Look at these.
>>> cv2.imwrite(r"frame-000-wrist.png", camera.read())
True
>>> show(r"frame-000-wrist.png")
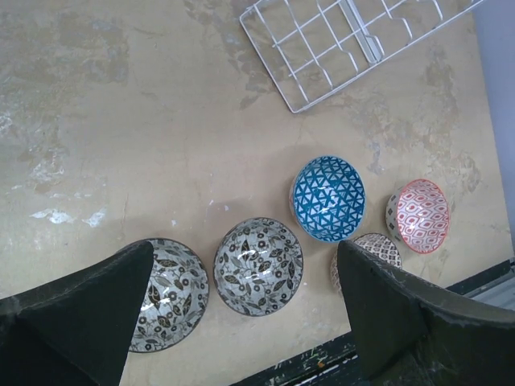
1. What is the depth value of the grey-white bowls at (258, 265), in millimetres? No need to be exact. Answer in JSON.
{"answer_mm": 422}
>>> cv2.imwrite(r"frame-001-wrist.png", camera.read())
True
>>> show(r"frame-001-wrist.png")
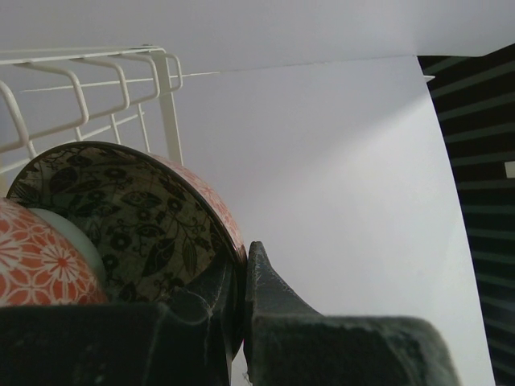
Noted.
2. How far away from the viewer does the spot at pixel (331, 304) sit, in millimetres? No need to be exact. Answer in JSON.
{"answer_mm": 673}
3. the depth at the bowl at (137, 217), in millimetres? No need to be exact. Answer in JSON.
{"answer_mm": 167}
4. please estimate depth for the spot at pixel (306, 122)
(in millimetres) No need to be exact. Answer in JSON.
{"answer_mm": 671}
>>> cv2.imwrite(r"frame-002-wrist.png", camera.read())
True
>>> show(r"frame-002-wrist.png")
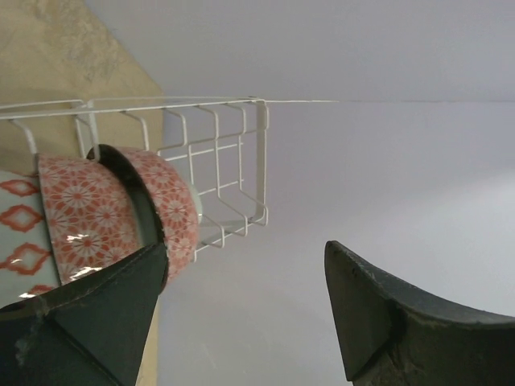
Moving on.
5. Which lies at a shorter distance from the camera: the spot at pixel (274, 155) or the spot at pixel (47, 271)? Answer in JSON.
{"answer": "spot at pixel (47, 271)"}
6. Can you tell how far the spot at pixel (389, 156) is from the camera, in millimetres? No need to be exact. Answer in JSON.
{"answer_mm": 667}
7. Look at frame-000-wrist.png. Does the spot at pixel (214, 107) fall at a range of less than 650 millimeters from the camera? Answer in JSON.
{"answer": true}
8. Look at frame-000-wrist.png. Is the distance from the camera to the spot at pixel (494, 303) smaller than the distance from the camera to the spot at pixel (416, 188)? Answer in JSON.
{"answer": false}
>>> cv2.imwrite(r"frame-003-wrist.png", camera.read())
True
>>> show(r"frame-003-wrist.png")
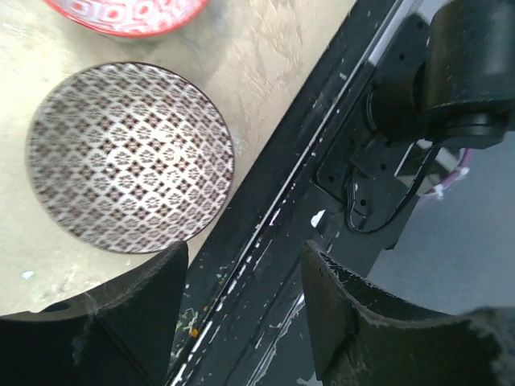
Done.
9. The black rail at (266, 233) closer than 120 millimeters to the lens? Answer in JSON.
{"answer": false}
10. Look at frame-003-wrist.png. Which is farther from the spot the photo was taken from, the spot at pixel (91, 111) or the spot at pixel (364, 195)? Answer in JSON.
{"answer": "spot at pixel (364, 195)"}
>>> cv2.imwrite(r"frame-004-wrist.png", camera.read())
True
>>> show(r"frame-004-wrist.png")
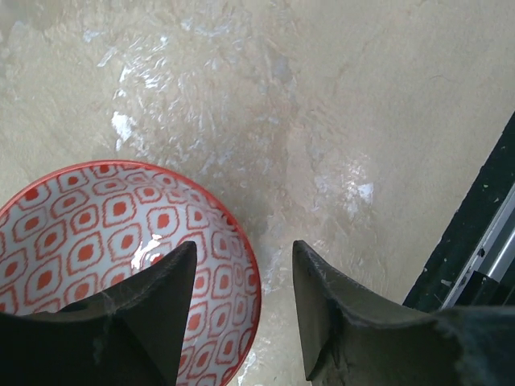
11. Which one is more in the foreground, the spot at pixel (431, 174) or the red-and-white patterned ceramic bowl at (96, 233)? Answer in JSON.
{"answer": "red-and-white patterned ceramic bowl at (96, 233)"}
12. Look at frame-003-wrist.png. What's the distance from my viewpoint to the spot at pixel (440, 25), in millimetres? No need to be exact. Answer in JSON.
{"answer_mm": 189}
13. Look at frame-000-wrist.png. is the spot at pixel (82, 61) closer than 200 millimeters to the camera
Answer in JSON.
{"answer": false}
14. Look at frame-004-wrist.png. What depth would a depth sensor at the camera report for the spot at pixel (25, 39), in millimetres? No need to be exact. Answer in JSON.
{"answer_mm": 169}
